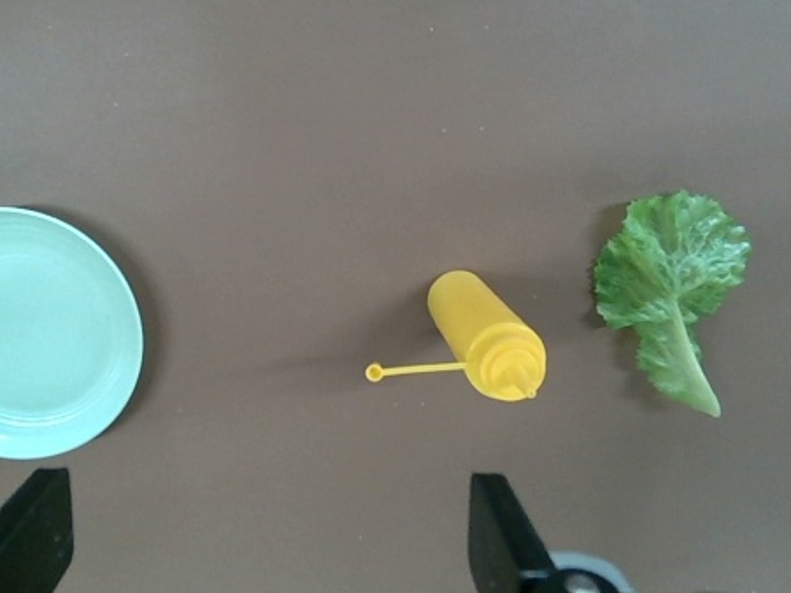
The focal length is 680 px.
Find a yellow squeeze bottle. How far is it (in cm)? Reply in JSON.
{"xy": [498, 351], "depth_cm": 38.7}
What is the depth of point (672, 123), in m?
0.51
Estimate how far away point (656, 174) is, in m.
0.52
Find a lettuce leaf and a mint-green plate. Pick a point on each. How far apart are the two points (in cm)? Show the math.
Lettuce leaf: at (665, 272), depth ≈ 50.8 cm
Mint-green plate: at (7, 316), depth ≈ 52.6 cm
Gap across the image ≈ 50.4 cm
Depth gap = 52.6 - 50.8 = 1.8 cm
Distance = sqrt(gap across the image^2 + depth gap^2) = sqrt(50.4^2 + 1.8^2) = 50.4 cm
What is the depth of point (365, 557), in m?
0.58
